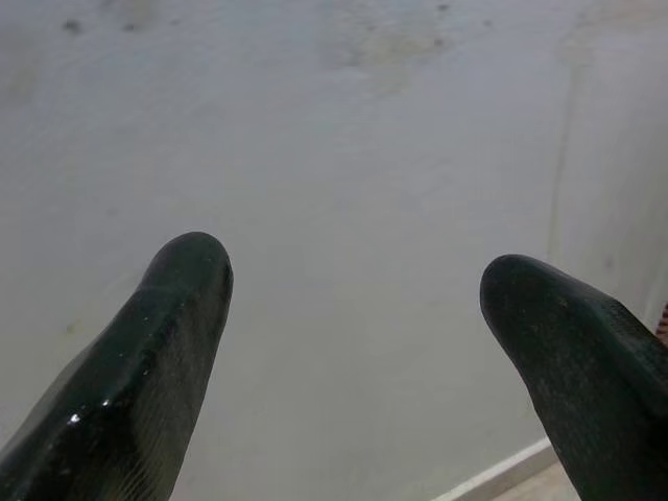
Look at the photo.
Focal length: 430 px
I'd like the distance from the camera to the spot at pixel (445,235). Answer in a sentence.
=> The spot at pixel (445,235) sits about 479 millimeters away.
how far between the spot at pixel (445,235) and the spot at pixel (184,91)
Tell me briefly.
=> 305 millimeters
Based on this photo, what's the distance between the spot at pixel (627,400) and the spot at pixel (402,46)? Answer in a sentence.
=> It's about 370 millimeters.
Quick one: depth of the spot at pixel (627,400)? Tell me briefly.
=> Depth: 60 millimeters.
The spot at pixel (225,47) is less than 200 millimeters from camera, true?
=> No.
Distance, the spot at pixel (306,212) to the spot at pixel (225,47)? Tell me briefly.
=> Roughly 154 millimeters in a straight line.
